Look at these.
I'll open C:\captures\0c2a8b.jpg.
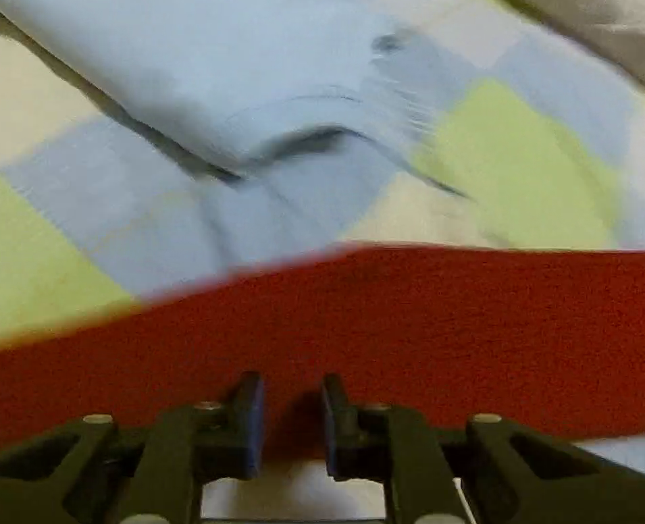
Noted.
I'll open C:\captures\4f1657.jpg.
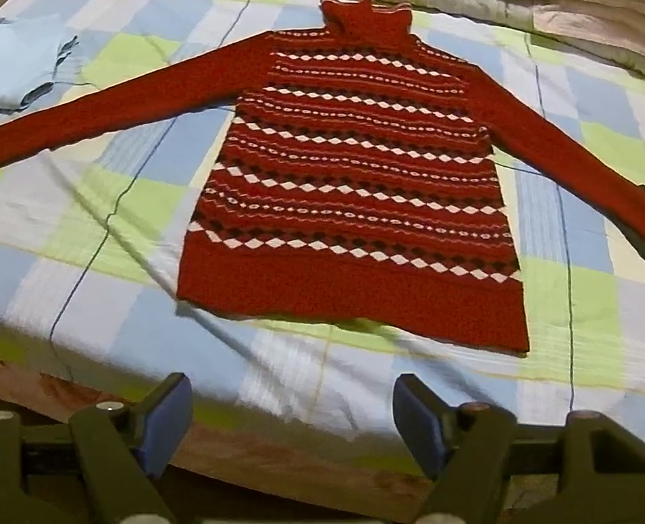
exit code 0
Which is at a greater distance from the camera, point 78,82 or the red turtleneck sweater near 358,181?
point 78,82

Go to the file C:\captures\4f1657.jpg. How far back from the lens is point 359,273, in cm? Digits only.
56.5

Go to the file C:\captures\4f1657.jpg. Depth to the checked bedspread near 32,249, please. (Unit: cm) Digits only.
54.7

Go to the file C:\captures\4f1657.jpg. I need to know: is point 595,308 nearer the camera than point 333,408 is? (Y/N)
N.

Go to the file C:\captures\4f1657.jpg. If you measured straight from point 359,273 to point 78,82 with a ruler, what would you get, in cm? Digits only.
57.9

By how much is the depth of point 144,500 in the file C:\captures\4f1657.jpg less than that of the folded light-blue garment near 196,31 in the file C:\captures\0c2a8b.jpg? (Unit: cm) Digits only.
18.9

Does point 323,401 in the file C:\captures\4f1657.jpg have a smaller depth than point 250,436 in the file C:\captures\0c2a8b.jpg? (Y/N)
N.

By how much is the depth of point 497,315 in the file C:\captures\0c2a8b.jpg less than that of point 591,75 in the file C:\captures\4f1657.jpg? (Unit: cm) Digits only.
66.5

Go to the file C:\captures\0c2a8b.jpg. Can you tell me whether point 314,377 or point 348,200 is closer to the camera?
point 314,377

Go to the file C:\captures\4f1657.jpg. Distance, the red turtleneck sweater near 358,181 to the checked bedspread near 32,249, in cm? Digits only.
42.2

